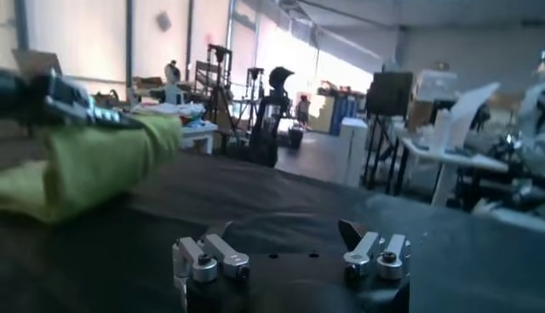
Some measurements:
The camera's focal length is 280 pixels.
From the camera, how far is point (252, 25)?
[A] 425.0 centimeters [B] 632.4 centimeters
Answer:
[B]
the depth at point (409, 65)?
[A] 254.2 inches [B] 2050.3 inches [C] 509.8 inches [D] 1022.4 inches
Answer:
[A]
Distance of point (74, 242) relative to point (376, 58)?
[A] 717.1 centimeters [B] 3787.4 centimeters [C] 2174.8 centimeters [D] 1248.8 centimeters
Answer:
[A]
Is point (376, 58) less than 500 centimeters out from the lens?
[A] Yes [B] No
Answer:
[B]
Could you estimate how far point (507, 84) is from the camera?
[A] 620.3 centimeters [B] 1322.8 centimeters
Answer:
[A]
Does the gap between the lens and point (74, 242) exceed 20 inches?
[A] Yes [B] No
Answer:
[B]
